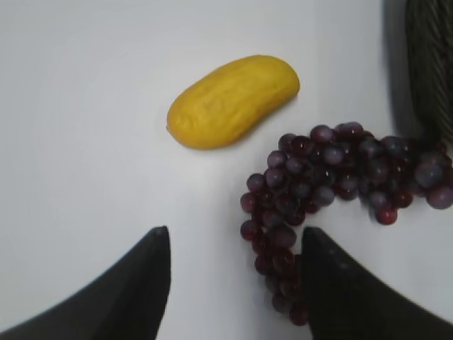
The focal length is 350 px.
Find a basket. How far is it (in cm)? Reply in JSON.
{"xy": [429, 64], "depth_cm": 26.8}
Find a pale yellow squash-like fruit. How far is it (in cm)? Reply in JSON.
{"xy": [233, 101], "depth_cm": 28.8}
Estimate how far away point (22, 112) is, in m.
0.331
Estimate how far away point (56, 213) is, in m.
0.328
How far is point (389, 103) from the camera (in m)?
0.341
